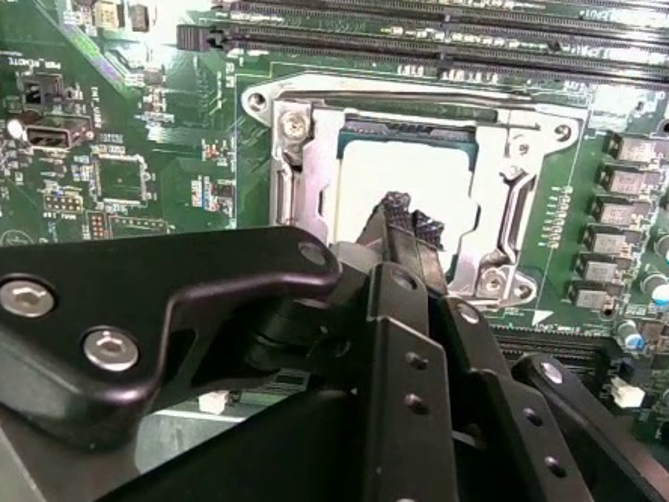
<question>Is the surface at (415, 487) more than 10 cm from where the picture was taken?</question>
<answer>nope</answer>
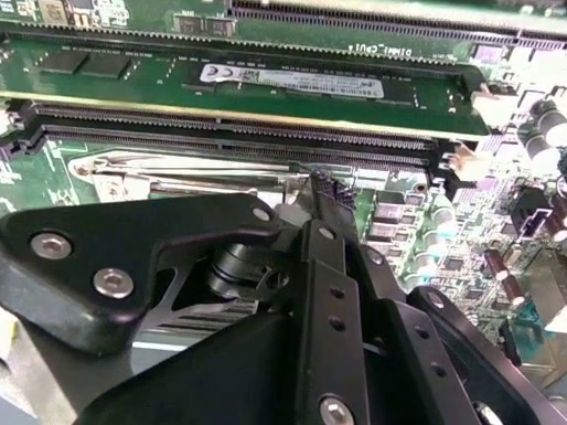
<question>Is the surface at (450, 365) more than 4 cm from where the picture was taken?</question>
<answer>yep</answer>
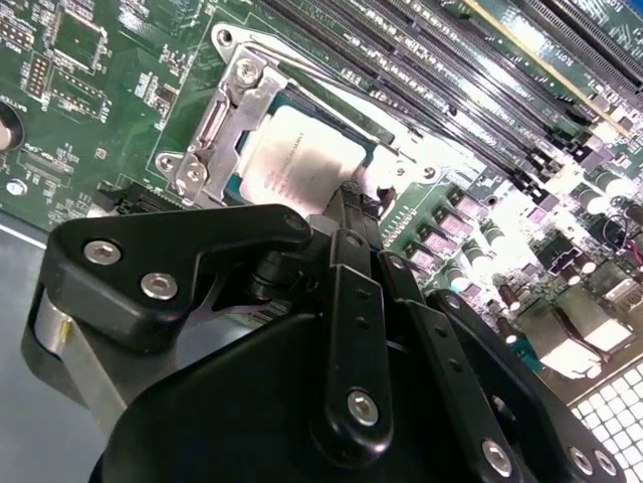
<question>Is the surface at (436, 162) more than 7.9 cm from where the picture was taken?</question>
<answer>yep</answer>
